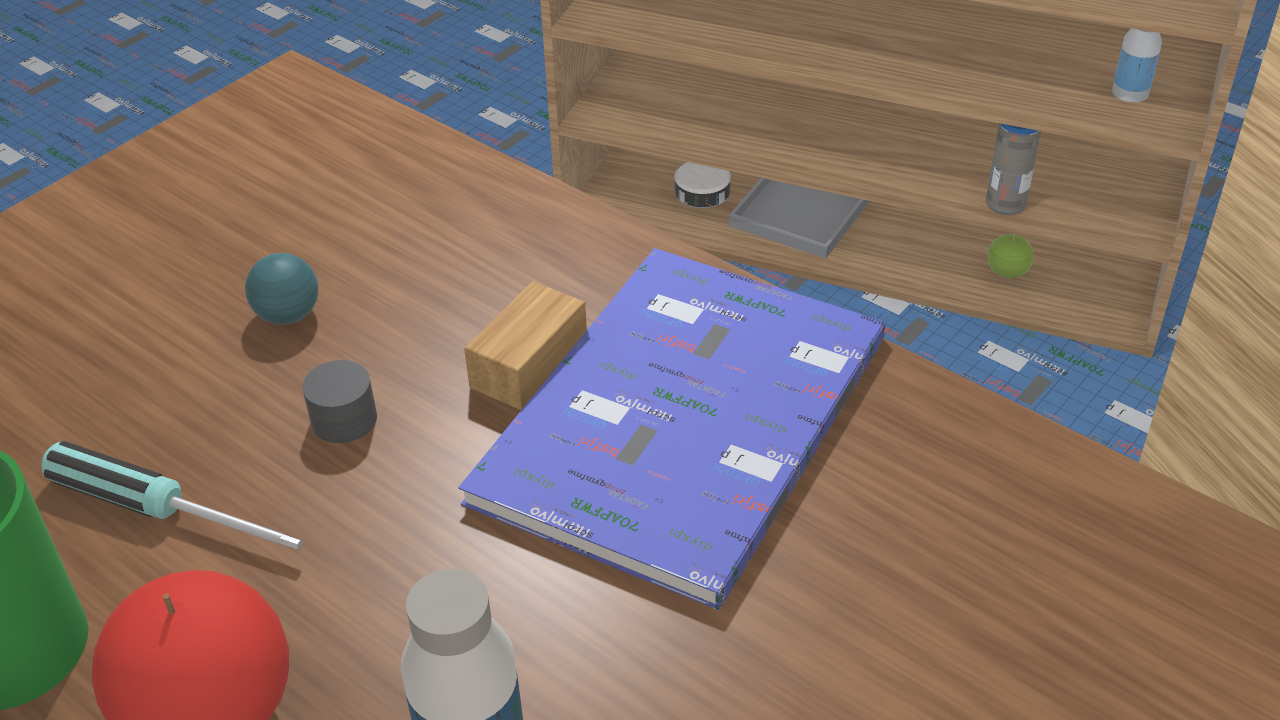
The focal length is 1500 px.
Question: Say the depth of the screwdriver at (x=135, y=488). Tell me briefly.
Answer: Roughly 725 mm.

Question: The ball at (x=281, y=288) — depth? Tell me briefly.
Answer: Depth: 812 mm.

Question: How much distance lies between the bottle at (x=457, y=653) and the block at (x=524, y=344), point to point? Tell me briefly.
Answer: 261 mm

